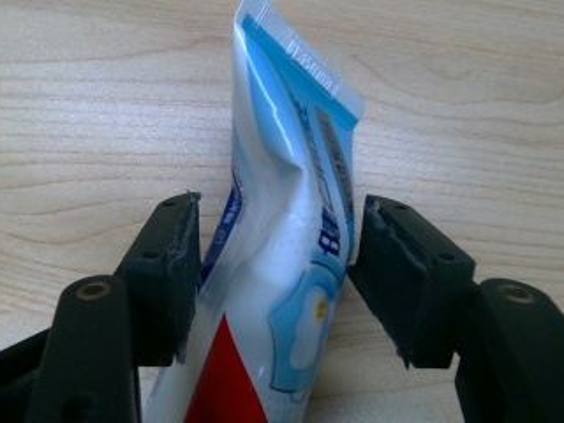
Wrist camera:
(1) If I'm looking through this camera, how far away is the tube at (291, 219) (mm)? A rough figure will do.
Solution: 76
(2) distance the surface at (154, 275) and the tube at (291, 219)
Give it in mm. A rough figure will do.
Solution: 28
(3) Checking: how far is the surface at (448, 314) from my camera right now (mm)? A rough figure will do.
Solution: 74
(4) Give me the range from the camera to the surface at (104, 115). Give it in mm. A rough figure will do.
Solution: 118
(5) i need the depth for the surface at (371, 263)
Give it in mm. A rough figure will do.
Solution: 94
